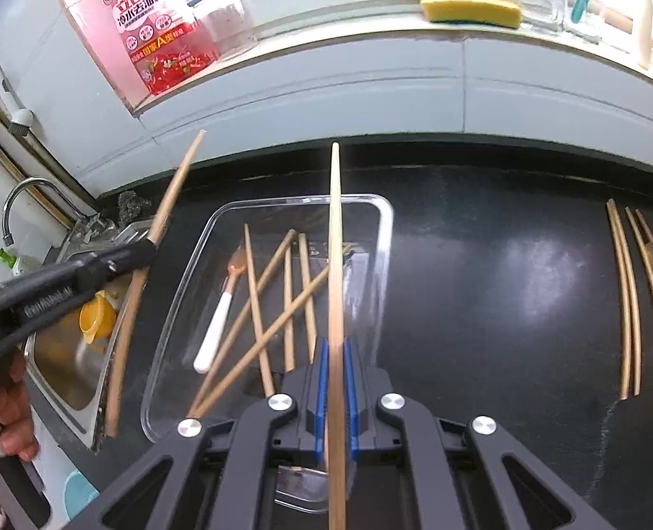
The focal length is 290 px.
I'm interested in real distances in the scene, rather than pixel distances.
Prompt: What distance is there between the spot at pixel (482, 335) and the spot at pixel (250, 186)?
Response: Approx. 35.2 centimetres.

Prompt: What depth does the camera see the spot at pixel (262, 428) at?
Response: Approx. 6.7 centimetres.

Prompt: Quick one: depth of the spot at pixel (299, 407)?
Response: Approx. 8.0 centimetres.

Prompt: Is the spot at pixel (209, 389) nearer the camera than the spot at pixel (250, 186), or is it the reverse?
Response: The spot at pixel (209, 389).

Prompt: depth of the spot at pixel (227, 47)
Response: Approx. 29.9 centimetres.

Prompt: Please give distance of the spot at pixel (262, 428) from the spot at pixel (394, 41).
Response: Approx. 31.4 centimetres.

Prompt: Checking: how far is the spot at pixel (394, 41) from my camera right now?
Response: Approx. 21.8 centimetres.

